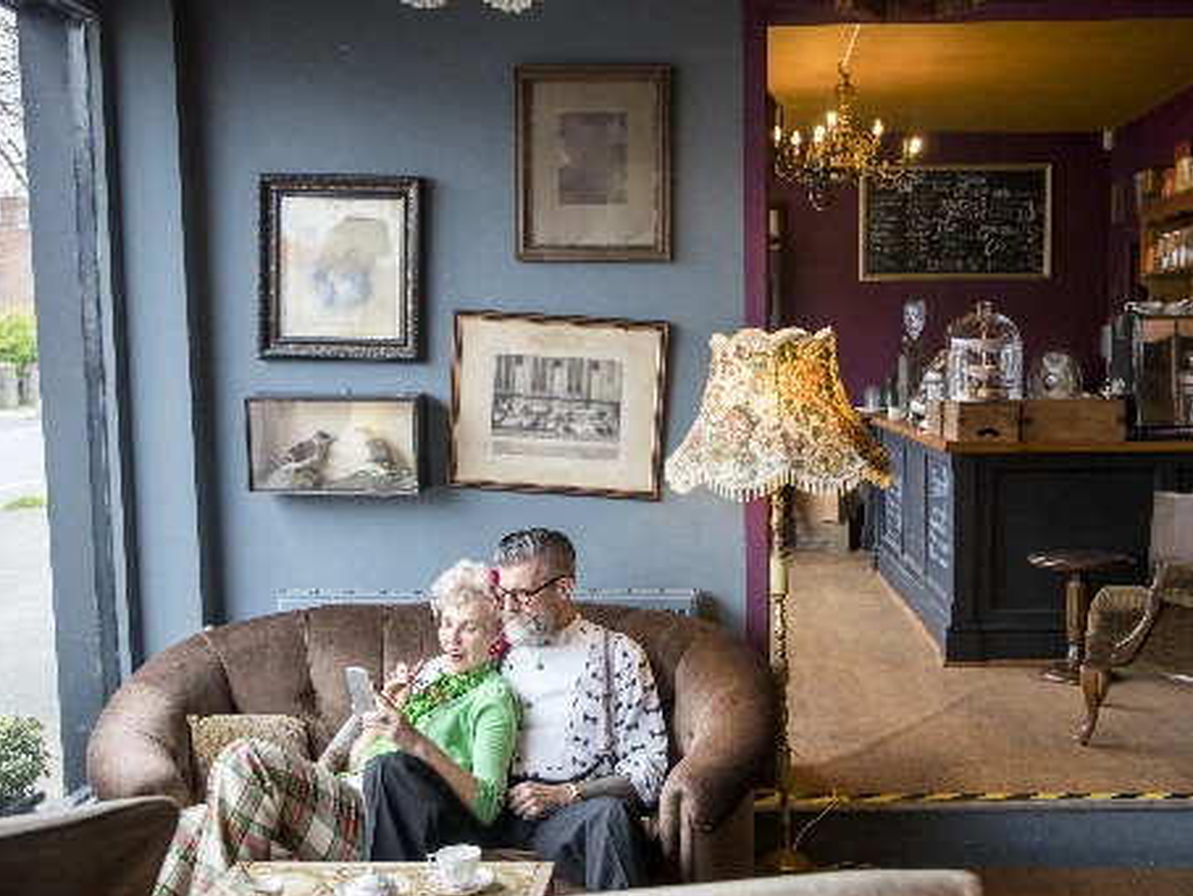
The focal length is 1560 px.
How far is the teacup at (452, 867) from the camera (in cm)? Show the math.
Opposite edges: (429, 856), (481, 856)
True size ≈ 9.8 cm
Apparent size = 481 − 429 = 52 px
Distance = focal length × true size ÷ apparent size = 1560 × 9.8 ÷ 52 = 294.0 cm
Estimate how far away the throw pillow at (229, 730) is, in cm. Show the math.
Opposite edges: (191, 752), (307, 733)
True size ≈ 29.5 cm
Apparent size = √((307 − 191)² + (752 − 733)²) = 118 px
Distance = focal length × true size ÷ apparent size = 1560 × 29.5 ÷ 118 = 390.0 cm
